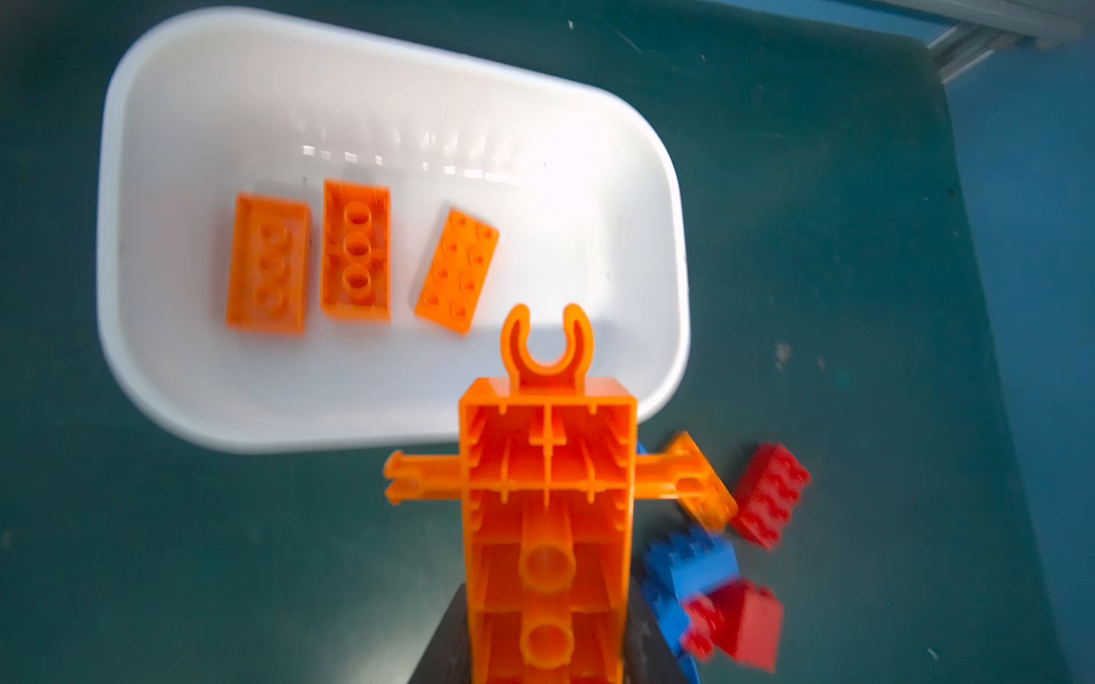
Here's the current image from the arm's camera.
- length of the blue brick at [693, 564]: 5.3 cm
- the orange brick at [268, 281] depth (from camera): 18.9 cm
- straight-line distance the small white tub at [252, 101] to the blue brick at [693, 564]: 31.7 cm
